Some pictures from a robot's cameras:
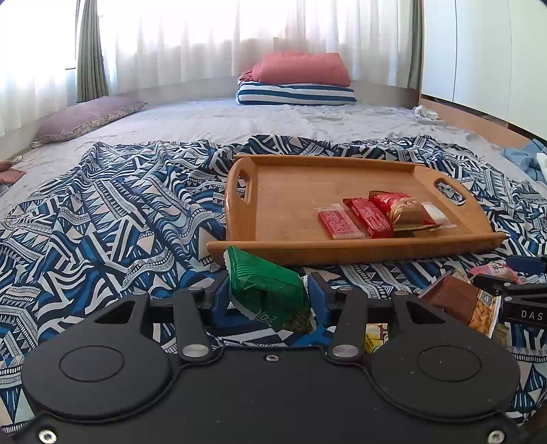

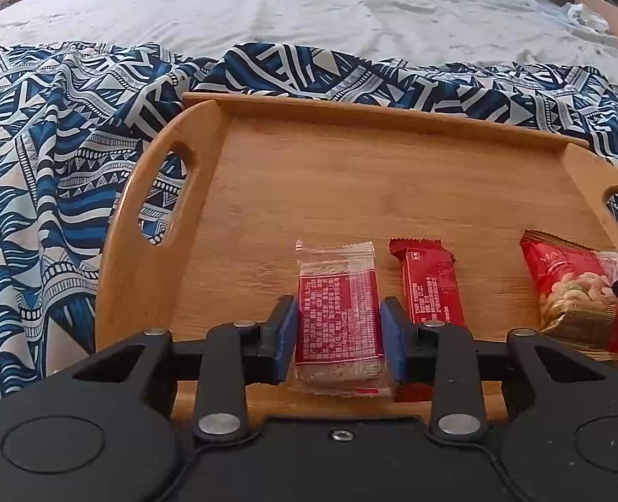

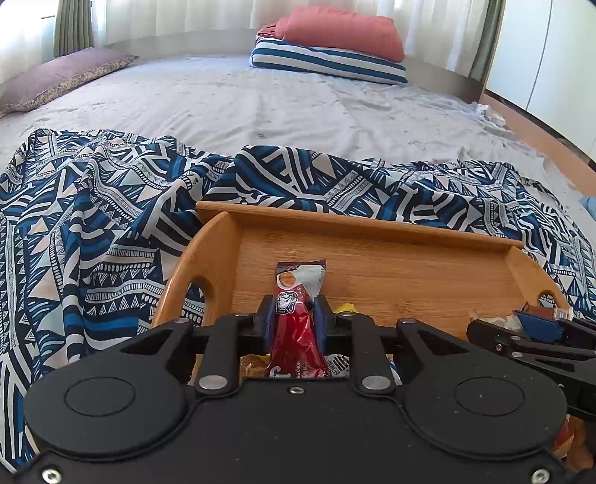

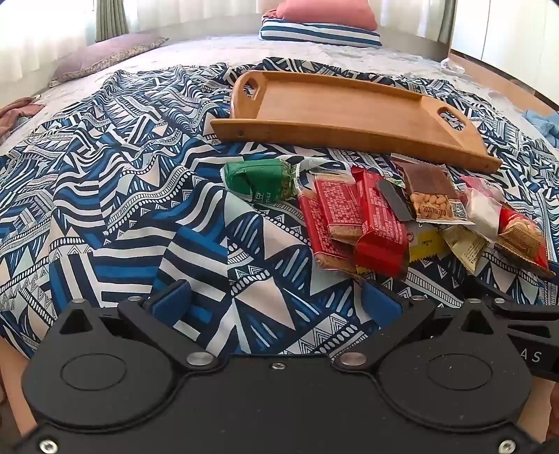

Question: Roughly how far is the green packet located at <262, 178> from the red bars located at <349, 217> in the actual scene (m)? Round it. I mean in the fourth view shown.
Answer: 0.07 m

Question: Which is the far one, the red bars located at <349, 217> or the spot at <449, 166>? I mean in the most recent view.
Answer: the spot at <449, 166>

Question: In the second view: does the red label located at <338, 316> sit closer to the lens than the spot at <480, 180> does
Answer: yes

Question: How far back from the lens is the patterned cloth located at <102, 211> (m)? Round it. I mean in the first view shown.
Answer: 0.31 m

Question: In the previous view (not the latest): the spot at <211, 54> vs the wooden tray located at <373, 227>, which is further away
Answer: the spot at <211, 54>

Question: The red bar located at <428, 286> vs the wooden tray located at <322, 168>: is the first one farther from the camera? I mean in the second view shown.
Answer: no

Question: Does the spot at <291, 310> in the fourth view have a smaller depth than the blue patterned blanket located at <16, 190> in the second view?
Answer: yes

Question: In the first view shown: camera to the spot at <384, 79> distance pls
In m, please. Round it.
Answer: 1.49 m

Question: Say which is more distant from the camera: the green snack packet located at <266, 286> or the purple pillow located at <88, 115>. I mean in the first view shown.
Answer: the purple pillow

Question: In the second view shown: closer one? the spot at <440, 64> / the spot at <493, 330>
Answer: the spot at <493, 330>

